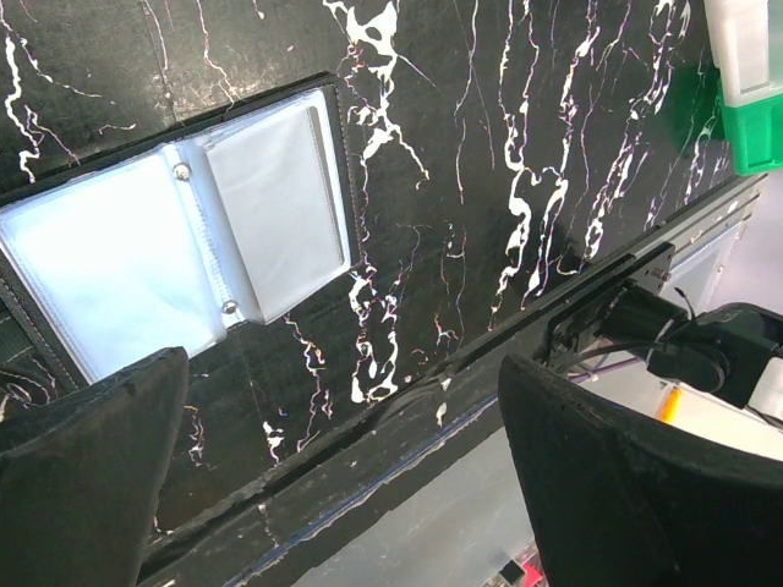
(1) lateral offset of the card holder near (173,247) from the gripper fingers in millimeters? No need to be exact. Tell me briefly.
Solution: Close to 70 mm to the left.
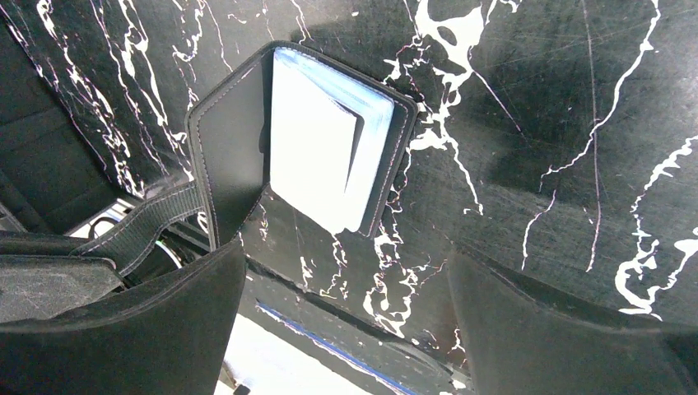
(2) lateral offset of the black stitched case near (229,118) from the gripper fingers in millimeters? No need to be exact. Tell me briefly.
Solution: Close to 51 mm to the left.
